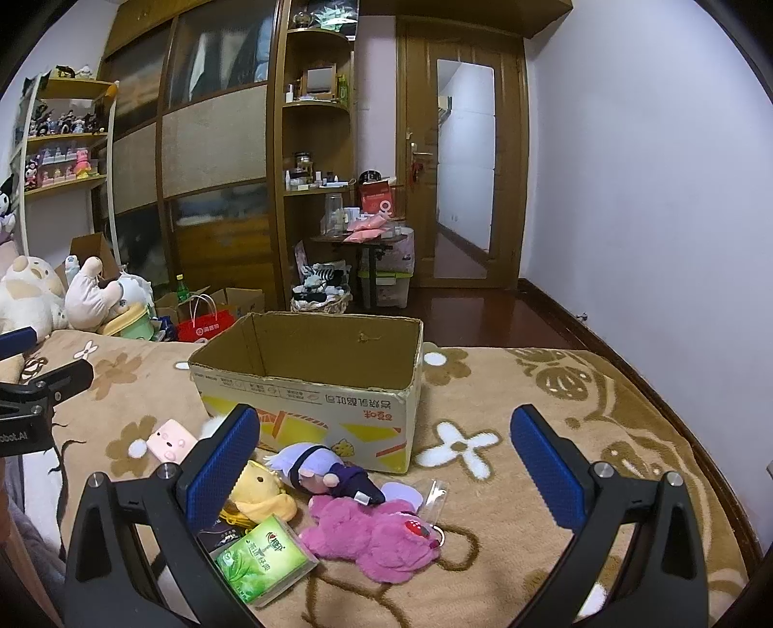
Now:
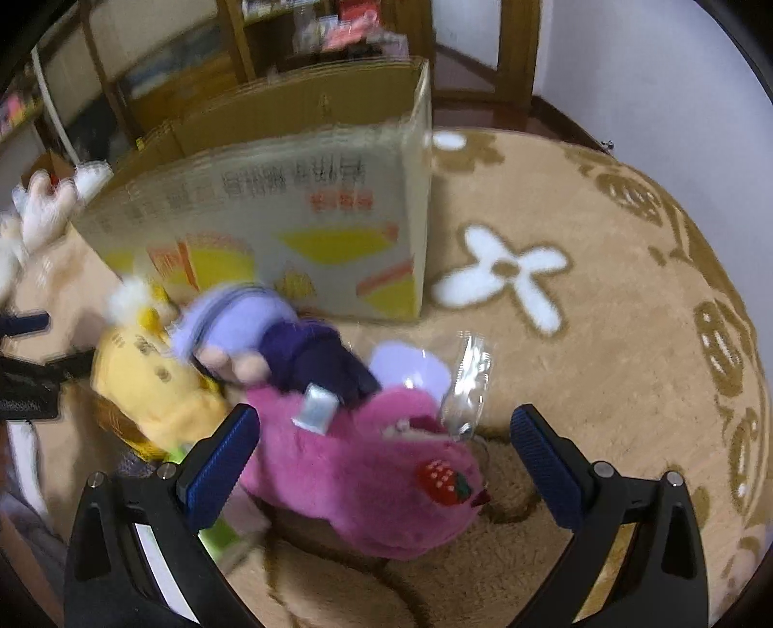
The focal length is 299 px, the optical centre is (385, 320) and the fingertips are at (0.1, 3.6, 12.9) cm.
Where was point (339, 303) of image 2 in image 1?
[365, 461]
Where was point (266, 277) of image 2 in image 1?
[329, 442]
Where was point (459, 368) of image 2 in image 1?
[428, 495]
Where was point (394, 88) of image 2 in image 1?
[404, 338]
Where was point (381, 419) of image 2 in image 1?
[387, 510]
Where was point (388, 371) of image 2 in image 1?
[389, 494]
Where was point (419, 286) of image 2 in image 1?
[408, 456]
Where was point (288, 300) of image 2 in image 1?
[338, 455]
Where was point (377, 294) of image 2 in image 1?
[387, 457]
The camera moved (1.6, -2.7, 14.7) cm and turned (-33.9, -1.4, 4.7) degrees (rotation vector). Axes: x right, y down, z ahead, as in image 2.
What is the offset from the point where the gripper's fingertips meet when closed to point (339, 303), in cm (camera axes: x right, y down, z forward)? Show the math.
Same point in image 1: (365, 461)
Lens distortion: small
Without the rotation = (365, 461) rotated by (33.9, 1.4, -4.7) degrees = (377, 275)
Parallax in x = 377 − 339 = 38 px
Pixels from centre = 377 − 385 = -8 px
Depth = (focal length × move right − pixels from centre × move ahead) ÷ parallax = (299 × 1.6 − (-8) × 14.7) ÷ 38 = (478.4 − (-117.6)) ÷ 38 = 596 ÷ 38 = 15.7 cm
Right of the camera = (x − centre x) × depth ÷ focal length = (339 − 385) × 15.7 ÷ 299 = -2.4 cm
Down from the camera = (y − centre y) × depth ÷ focal length = (303 − 320) × 15.7 ÷ 299 = -0.9 cm
Offset = (right, down, depth) − fingertips = (-2.4, -0.9, 15.7) − (0.1, 3.6, 12.9) = (-2.5, -4.5, 2.8) cm
Would closing now pinch that exact spot? no
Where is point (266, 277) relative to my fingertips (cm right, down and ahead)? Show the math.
Same point in image 1: (329, 442)
Lens distortion: small
Without the rotation = (329, 442) rotated by (33.9, 1.4, -4.7) degrees = (342, 262)
Parallax in x = 342 − 266 = 76 px
Pixels from centre = 342 − 385 = -43 px
Depth = (focal length × move right − pixels from centre × move ahead) ÷ parallax = (299 × 1.6 − (-43) × 14.7) ÷ 76 = (478.4 − (-632.1)) ÷ 76 = 1110.5 ÷ 76 = 14.6 cm
Right of the camera ≈ -6.2 cm
Down from the camera ≈ -2.3 cm
Offset = (right, down, depth) − fingertips = (-6.2, -2.3, 14.6) − (0.1, 3.6, 12.9) = (-6.3, -5.9, 1.7) cm
Would closing now pinch that exact spot? no
